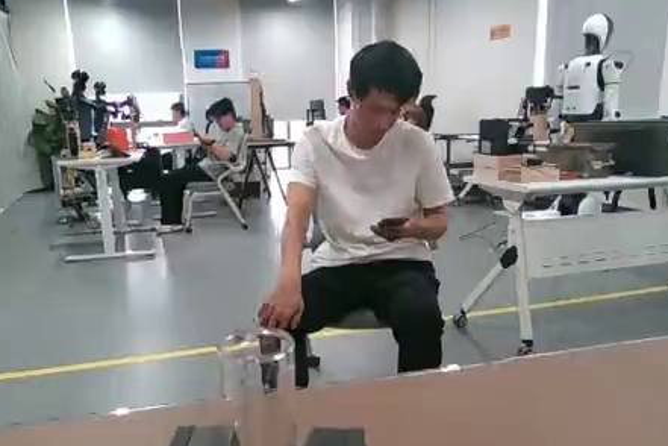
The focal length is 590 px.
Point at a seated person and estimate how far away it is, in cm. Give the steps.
Pixel: (365, 205)
Endpoints: (285, 200), (448, 210)
Size in the image = √((448 - 285)² + (210 - 200)²) = 163 px
True size ≈ 47.9 cm
Depth = focal length · true size / size in the image = 590 · 47.9 / 163 = 173.4 cm
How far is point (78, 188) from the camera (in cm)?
596.0
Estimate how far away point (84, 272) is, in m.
4.019
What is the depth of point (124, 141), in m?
4.500
